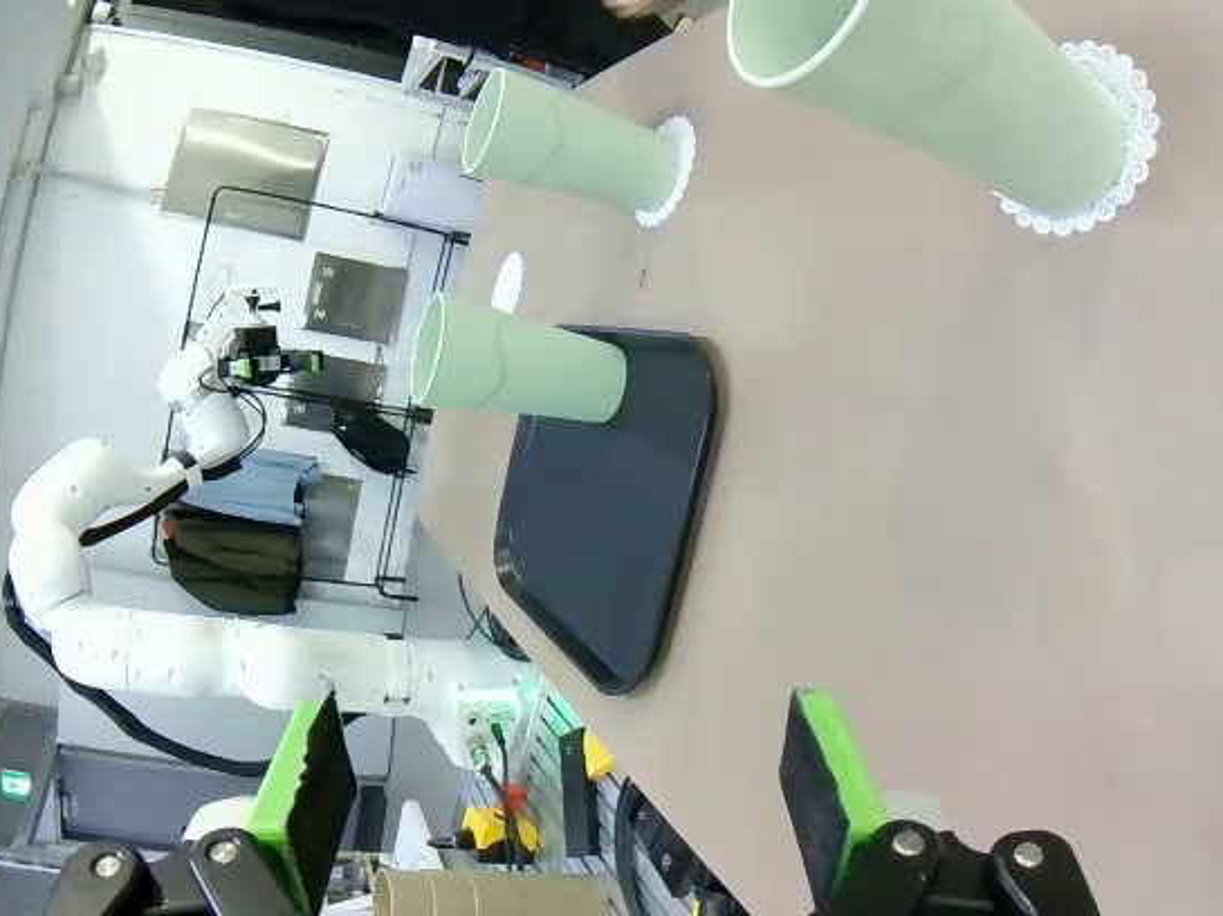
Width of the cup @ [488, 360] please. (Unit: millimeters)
70 millimeters
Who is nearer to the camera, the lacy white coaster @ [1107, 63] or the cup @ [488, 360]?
The lacy white coaster
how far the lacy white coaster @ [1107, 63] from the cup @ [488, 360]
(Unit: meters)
0.444 meters
